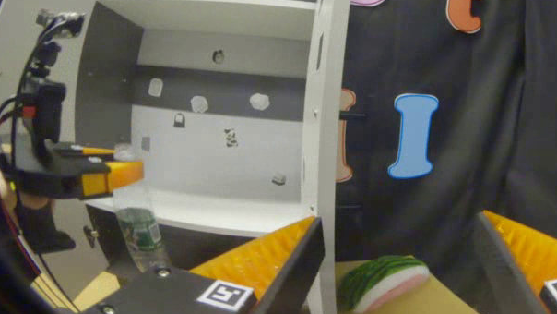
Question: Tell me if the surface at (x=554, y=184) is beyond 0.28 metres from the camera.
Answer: Yep.

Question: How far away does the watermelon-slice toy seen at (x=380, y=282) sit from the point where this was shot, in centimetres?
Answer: 76.8 centimetres.

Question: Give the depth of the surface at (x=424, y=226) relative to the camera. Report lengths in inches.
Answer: 35.6 inches.

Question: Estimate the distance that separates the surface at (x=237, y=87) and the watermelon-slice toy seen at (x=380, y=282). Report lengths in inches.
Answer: 28.4 inches.

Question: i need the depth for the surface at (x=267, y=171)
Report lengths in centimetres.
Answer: 79.3 centimetres.

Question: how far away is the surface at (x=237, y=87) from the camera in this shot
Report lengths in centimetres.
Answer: 74.7 centimetres.

